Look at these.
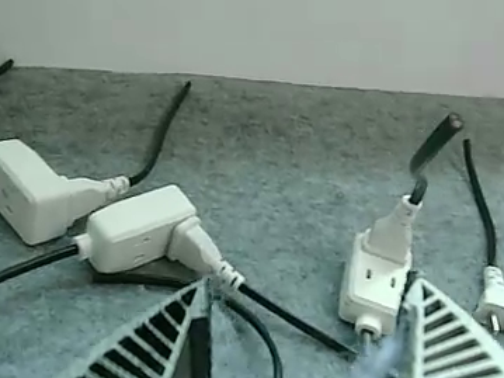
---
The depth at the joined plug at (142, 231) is 276 millimeters.
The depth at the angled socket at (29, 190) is 275 millimeters.
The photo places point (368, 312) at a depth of 289 millimeters.
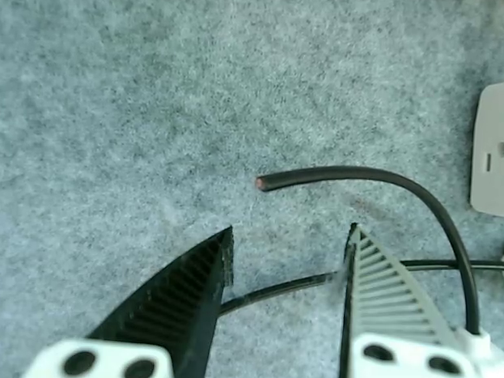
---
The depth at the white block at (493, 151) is 134 millimeters.
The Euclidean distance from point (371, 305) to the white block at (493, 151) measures 84 millimeters.
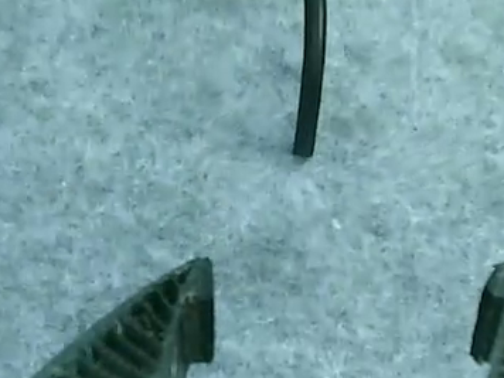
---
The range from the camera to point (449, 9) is 167 millimeters.
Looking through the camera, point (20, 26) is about 167 millimeters away.
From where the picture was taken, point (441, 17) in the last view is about 166 millimeters away.
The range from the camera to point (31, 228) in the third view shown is 157 millimeters.
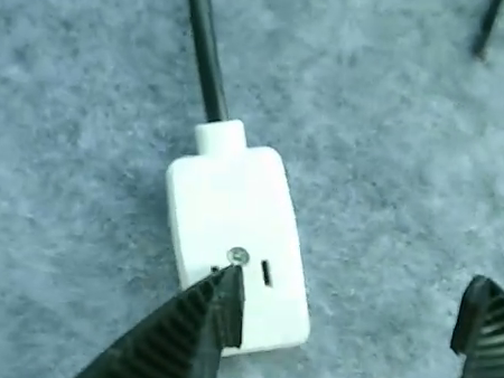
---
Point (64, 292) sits 158 millimeters from the camera.
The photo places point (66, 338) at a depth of 159 millimeters.
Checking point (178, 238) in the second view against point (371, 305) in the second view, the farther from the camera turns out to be point (178, 238) in the second view.
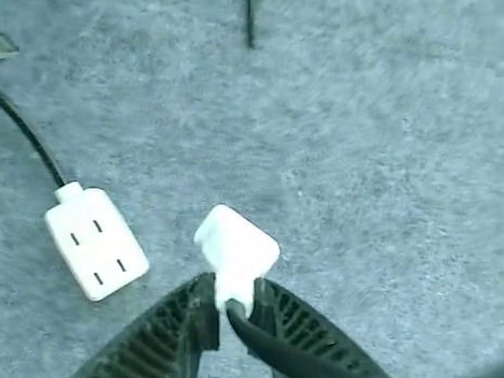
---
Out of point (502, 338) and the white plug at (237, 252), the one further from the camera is point (502, 338).
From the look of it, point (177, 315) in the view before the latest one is 107 millimeters from the camera.
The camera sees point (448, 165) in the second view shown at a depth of 145 millimeters.
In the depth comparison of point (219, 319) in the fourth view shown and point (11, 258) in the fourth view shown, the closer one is point (219, 319) in the fourth view shown.
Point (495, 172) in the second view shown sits 133 millimeters from the camera.
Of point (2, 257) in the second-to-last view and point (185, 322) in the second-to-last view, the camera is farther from point (2, 257) in the second-to-last view.
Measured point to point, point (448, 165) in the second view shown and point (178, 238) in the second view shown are 109 millimeters apart.
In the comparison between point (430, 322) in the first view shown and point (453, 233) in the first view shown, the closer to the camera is point (430, 322) in the first view shown.
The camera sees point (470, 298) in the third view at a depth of 151 millimeters.
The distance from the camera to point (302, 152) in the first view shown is 409 millimeters.
